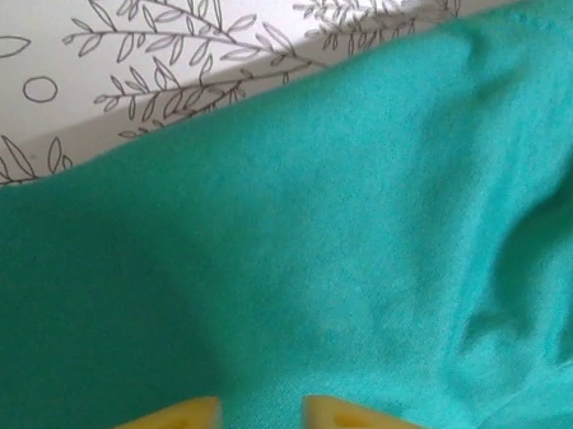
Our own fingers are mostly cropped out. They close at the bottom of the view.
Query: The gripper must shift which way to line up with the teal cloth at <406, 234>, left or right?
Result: right
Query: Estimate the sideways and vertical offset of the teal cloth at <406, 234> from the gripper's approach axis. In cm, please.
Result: 3.2 centimetres to the right, then 2.4 centimetres up
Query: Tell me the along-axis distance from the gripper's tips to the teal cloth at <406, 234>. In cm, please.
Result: ~3.1 centimetres
